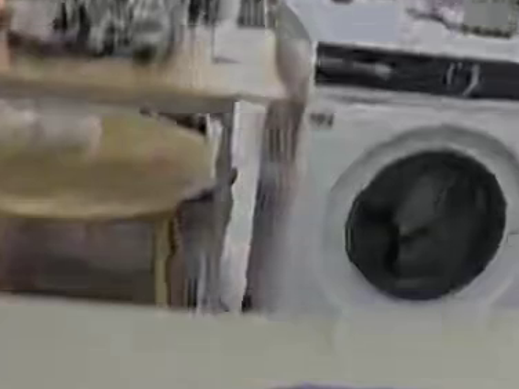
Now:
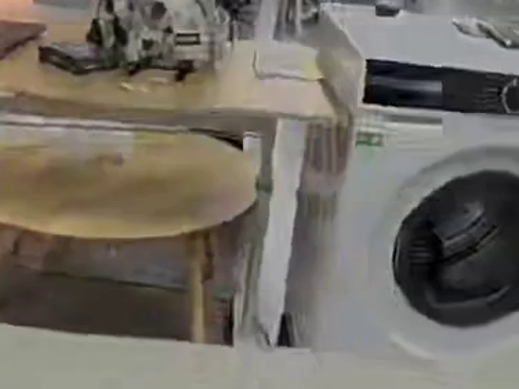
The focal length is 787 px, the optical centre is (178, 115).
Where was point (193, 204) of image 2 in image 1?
[157, 185]
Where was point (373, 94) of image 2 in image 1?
[323, 76]
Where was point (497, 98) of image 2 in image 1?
[443, 79]
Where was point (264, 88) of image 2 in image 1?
[222, 73]
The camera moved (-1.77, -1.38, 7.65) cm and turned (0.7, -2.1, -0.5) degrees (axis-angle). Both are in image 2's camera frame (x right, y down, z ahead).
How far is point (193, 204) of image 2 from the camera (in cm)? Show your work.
In image 1: (157, 185)
Lens distortion: small
Corrected for the turn = (157, 185) rotated by (-0.7, 2.1, 0.5) degrees = (185, 195)
Disparity in y = 195 - 204 = -9 px, too small to triangulate
Depth ≈ 170.6 cm
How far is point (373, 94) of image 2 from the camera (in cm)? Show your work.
In image 1: (323, 76)
Lens distortion: small
Corrected for the turn = (323, 76) rotated by (-0.7, 2.1, 0.5) degrees = (353, 87)
Disparity in x = 353 - 373 = -20 px
Pixels from centre = 353 - 178 = 175 px
Depth = (focal length × move right - pixels from centre × move ahead) / disparity = (787 × (-1.77) - 175 × 7.65) / (-20) = (-1392.99 - 1338.75) / (-20) = -2731.74 / (-20) = 136.6 cm
